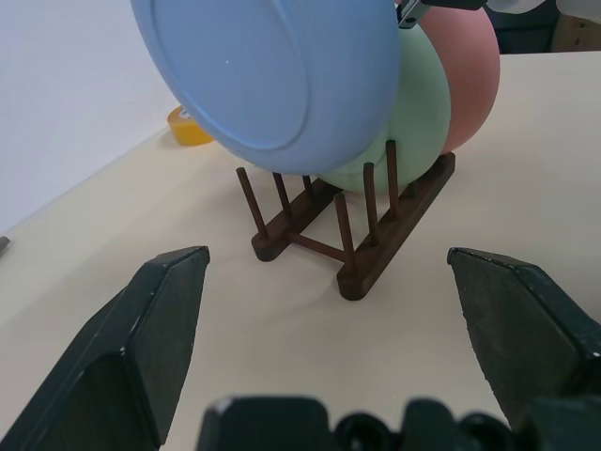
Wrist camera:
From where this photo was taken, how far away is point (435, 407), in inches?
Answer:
Roughly 2.1 in
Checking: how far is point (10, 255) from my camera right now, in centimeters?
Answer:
Roughly 44.6 cm
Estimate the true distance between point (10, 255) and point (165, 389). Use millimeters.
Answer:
Roughly 498 mm
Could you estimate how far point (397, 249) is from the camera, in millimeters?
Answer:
Roughly 313 mm
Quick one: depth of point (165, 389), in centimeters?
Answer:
Roughly 7.0 cm
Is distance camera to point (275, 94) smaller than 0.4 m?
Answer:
Yes
